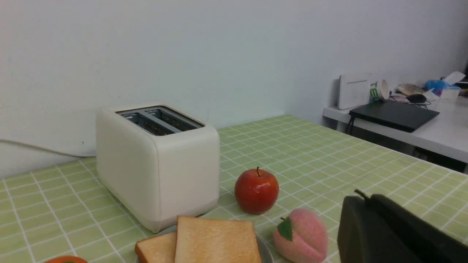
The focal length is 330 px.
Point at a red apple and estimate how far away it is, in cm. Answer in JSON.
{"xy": [256, 190], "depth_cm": 56.7}
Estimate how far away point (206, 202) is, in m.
0.556
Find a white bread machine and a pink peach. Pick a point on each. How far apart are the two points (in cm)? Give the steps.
White bread machine: pixel (157, 164), depth: about 46.5 cm
Pink peach: pixel (300, 236), depth: about 46.1 cm
Gap in the image plane: about 22.3 cm
Depth gap = 46.5 - 46.1 = 0.4 cm
Straight-line distance = sqrt(gap in the image plane^2 + depth gap^2) = sqrt(22.3^2 + 0.4^2) = 22.3 cm
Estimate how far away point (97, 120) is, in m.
0.590
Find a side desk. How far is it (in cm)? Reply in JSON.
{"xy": [446, 124], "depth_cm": 133.9}
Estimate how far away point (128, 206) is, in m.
0.538
